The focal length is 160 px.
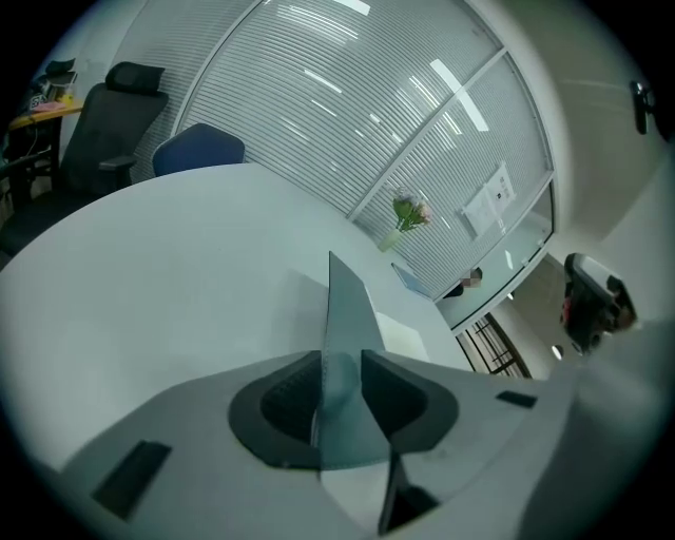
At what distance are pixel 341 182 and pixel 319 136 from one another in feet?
0.794

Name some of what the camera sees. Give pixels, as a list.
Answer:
- upright grey cover [343, 312]

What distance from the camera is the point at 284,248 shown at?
0.274m

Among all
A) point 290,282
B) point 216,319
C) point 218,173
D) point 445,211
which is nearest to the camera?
point 216,319

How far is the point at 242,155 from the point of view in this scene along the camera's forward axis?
19.43 inches

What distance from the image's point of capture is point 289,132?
0.555 meters

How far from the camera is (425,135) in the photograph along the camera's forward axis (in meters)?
0.583

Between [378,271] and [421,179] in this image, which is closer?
[378,271]

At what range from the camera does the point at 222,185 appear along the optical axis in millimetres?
287

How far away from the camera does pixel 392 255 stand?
2.759 feet

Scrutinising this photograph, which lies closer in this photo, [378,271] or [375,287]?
[375,287]

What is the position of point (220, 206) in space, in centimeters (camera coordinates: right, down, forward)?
(-21.9, -12.1, 23.9)

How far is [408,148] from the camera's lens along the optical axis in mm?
617

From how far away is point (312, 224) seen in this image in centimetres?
44.7

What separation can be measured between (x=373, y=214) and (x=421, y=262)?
1.645 ft

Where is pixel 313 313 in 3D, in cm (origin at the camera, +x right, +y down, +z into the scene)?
(-3.6, 5.8, 20.9)

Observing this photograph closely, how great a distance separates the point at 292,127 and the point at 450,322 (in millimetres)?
2315

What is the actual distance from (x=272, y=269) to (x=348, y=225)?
1.832 ft
